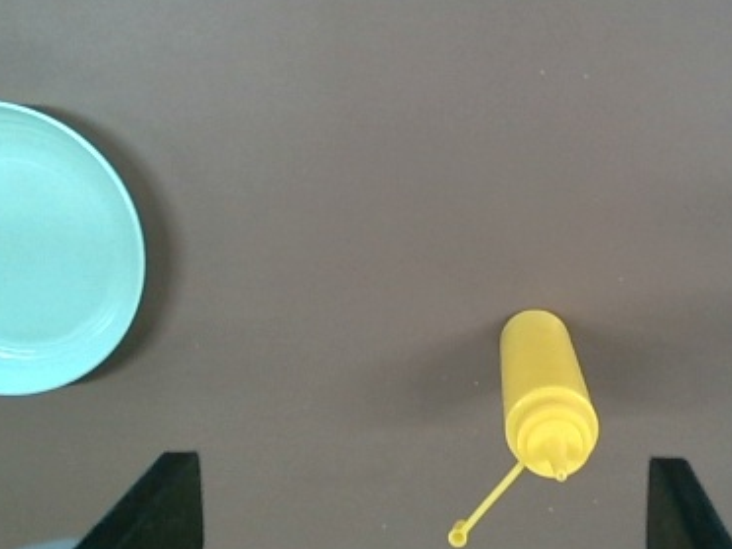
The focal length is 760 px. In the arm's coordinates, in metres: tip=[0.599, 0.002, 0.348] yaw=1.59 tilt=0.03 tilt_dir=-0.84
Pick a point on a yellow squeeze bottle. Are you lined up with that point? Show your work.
Yellow squeeze bottle: at (548, 410)
Where the gripper would land: (472, 213)
Offset right in the image ≈ 0.040 m
Offset up in the image ≈ -0.079 m
Image right, in the arm's axes = (cos(yaw), sin(yaw)) = (cos(1.59), sin(1.59)) = (-0.019, 1.000)
Image up, in the arm's axes = (-sin(yaw), cos(yaw)) = (-1.000, -0.019)
Move = offset right × image right + offset up × image up = 0.040 × (-0.019, 1.000) + (-0.079) × (-1.000, -0.019) = (0.078, 0.042) m
Goal = tip + move = (0.599, 0.002) + (0.078, 0.042) = (0.677, 0.044) m
Distance to move = √(0.078² + 0.042²) = 0.089 m
Lined up (within 0.02 m)? 0.089 ≥ 0.02, so no
